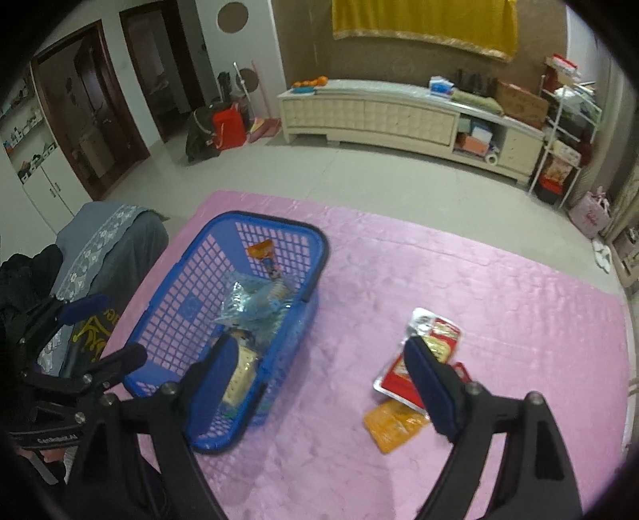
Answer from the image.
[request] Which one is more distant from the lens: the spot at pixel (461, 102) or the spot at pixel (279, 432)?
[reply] spot at pixel (461, 102)
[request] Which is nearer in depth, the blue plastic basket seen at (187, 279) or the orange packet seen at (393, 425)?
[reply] orange packet
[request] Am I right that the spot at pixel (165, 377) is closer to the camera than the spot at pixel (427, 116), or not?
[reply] Yes.
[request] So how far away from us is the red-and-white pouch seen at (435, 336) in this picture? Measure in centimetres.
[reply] 30.1
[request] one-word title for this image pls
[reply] Packets
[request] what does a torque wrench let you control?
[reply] how tightly a bolt is turned
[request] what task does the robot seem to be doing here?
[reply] moving packets to or from a basket
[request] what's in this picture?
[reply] Robot grippers reach over a pink-covered table holding a blue plastic basket and some packets, with a living room in the background.
